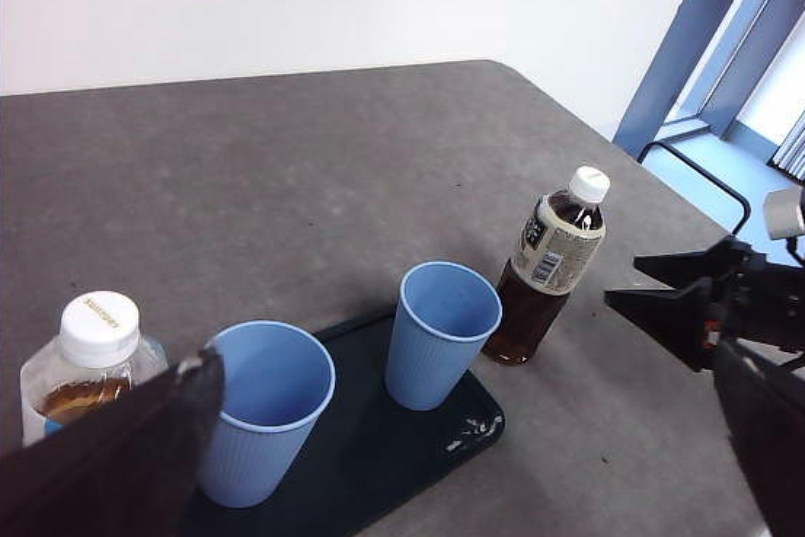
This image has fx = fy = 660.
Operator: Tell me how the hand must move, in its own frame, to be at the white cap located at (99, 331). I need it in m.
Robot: left: 0.160, down: 0.080, forward: 0.143
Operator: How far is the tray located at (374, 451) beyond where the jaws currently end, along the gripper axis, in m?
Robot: 0.313
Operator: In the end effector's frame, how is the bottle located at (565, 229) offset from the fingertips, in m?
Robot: right: 0.078, down: 0.141, forward: 0.404
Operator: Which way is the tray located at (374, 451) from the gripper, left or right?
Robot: left
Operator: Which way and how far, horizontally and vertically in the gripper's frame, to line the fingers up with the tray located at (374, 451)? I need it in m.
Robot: left: 0.076, down: 0.292
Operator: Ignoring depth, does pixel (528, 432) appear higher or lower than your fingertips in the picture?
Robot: lower
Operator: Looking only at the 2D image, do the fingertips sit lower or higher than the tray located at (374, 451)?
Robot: higher
